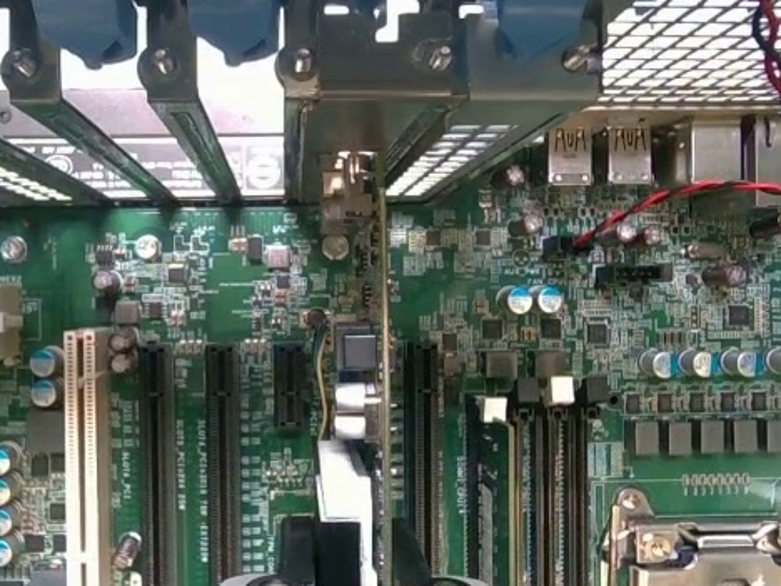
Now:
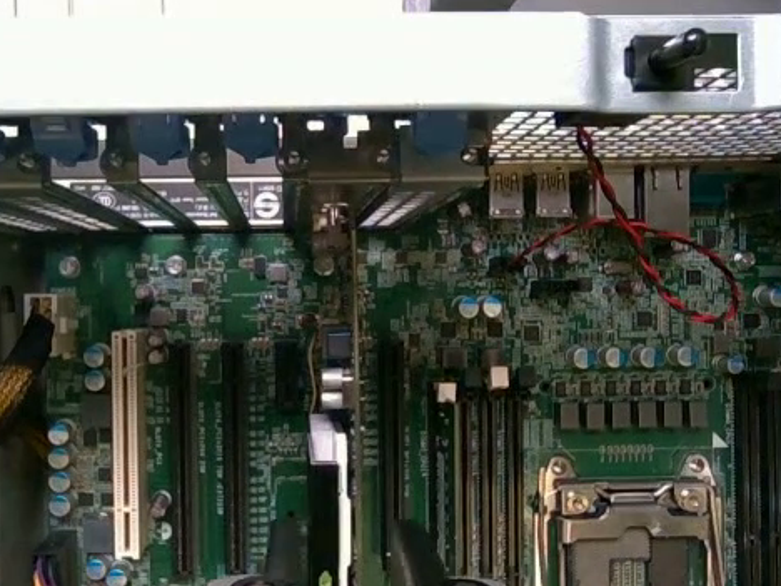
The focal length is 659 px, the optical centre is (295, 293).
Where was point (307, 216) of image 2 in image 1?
[315, 182]
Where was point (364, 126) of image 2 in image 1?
[412, 9]
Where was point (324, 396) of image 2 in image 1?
[340, 420]
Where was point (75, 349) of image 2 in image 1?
[21, 354]
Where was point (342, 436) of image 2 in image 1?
[366, 480]
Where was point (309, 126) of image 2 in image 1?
[327, 10]
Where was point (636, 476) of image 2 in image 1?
[729, 514]
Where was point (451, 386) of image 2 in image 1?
[500, 401]
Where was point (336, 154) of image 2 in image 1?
[368, 56]
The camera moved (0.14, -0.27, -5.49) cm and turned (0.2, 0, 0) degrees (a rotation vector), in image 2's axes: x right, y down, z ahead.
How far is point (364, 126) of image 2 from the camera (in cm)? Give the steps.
Match in image 1: (412, 9)
Lens distortion: small
Corrected for the turn = (412, 9) rotated by (-0.2, 0, 0) degrees = (412, 12)
Parallax in y = 12 - 126 = -114 px
Pixels from centre = 12 - 293 = -281 px
Depth = (focal length * move down - pixels from centre * move ahead) / parallax = (659 * (-0.27) - (-281) * (-5.49)) / (-114) = (-177.93 - 1542.69) / (-114) = -1720.62 / (-114) = 15.1 cm
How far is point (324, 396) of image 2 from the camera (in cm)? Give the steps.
Match in image 1: (340, 420)
Lens distortion: small
Corrected for the turn = (340, 420) rotated by (-0.2, 0, 0) degrees = (340, 422)
Parallax in y = 422 - 396 = 26 px
Pixels from centre = 422 - 293 = 129 px
Depth = (focal length * move down - pixels from centre * move ahead) / parallax = (659 * (-0.27) - 129 * (-5.49)) / 26 = (-177.93 - (-708.21)) / 26 = 530.28 / 26 = 20.4 cm
